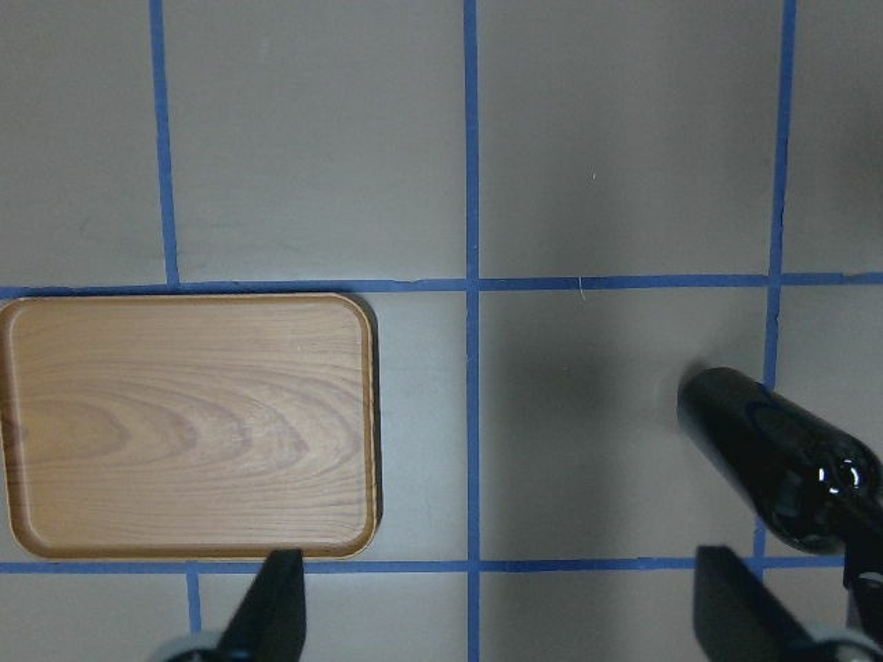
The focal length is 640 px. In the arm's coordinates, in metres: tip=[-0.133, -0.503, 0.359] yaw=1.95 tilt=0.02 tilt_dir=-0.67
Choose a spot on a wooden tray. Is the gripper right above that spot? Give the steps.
Wooden tray: at (180, 426)
Where the gripper would land: (468, 351)
Offset right in the image: about -0.242 m
Offset up in the image: about -0.062 m
Image right, in the arm's axes = (cos(yaw), sin(yaw)) = (cos(1.95), sin(1.95)) = (-0.370, 0.929)
Image up, in the arm's axes = (-sin(yaw), cos(yaw)) = (-0.929, -0.370)
Move = offset right * image right + offset up * image up = -0.242 * (-0.370, 0.929) + (-0.062) * (-0.929, -0.370) = (0.147, -0.202) m
Goal = tip + move = (-0.133, -0.503) + (0.147, -0.202) = (0.014, -0.705) m
Distance to move = sqrt(0.147^2 + (-0.202)^2) = 0.250 m
Lined up (within 0.02 m)? 0.250 >= 0.02, so no
